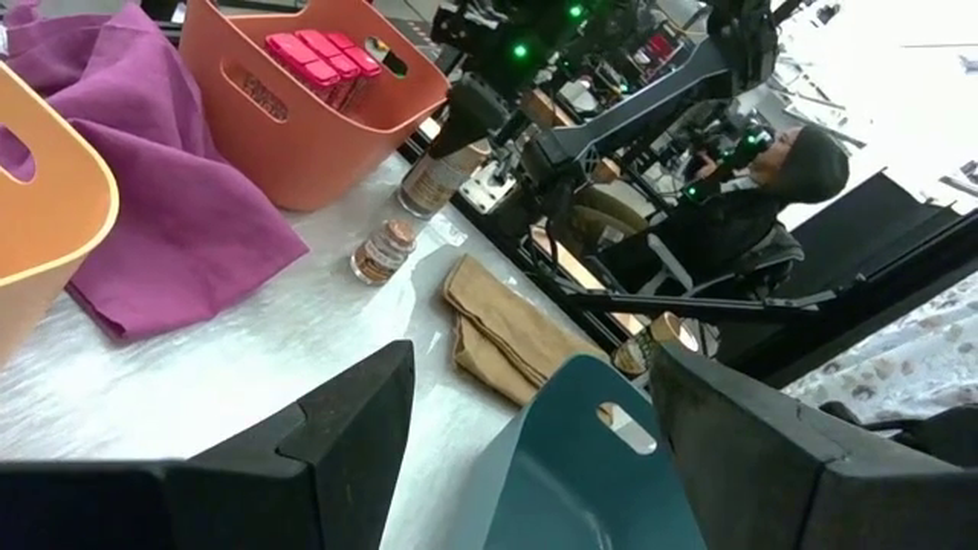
Question: what's the side-to-side gap from the fingers to the glossy teal plastic bin at (566,491)
(A) left 0.055 m
(B) right 0.055 m
Answer: (B)

Question: Camera-to-glossy teal plastic bin at (566,491) range?
(A) 0.441 m
(B) 0.931 m
Answer: (A)

Question: Would the jaws have to travel up or down in the wrist-cam image to be aimed directly at the glossy teal plastic bin at (566,491)?
(A) up
(B) down
Answer: (B)

